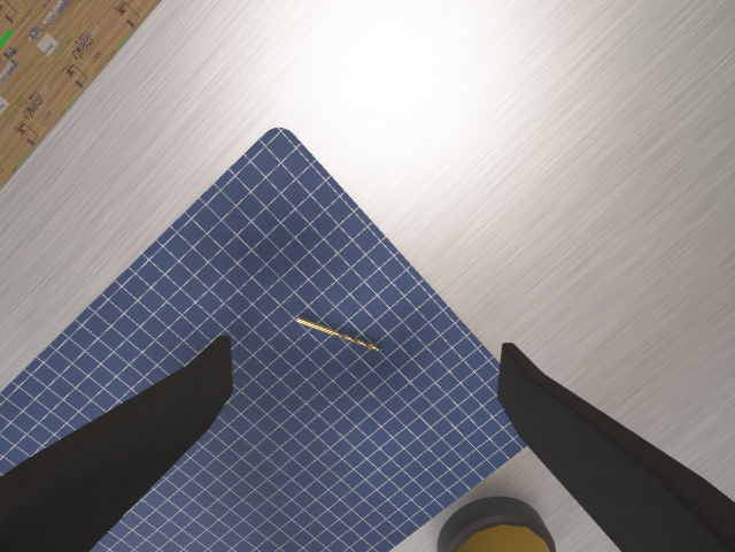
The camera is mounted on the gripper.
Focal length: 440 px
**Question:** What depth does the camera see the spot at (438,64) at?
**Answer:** 0.260 m

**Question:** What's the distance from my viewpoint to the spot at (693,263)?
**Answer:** 0.304 m

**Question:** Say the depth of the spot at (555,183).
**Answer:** 0.283 m

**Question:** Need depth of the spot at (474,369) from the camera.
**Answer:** 0.314 m

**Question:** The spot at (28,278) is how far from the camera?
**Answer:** 0.279 m

